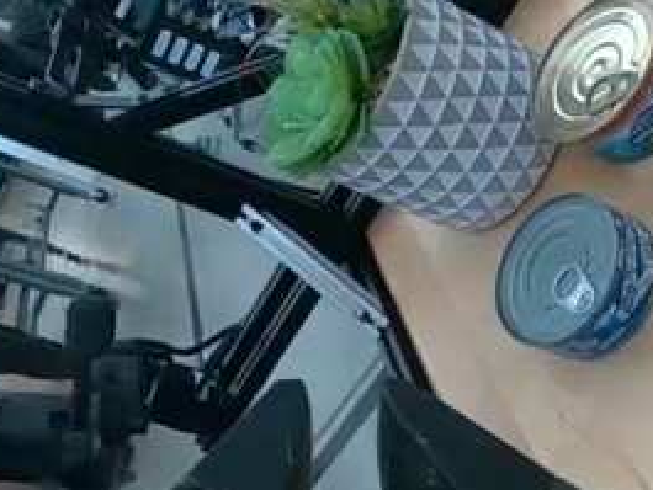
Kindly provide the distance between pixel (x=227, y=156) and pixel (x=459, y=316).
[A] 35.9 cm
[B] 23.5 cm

[B]

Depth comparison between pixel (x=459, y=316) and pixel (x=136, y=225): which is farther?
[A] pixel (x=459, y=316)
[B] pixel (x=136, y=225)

[B]

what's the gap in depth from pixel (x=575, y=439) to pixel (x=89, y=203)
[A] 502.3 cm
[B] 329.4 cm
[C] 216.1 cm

[A]

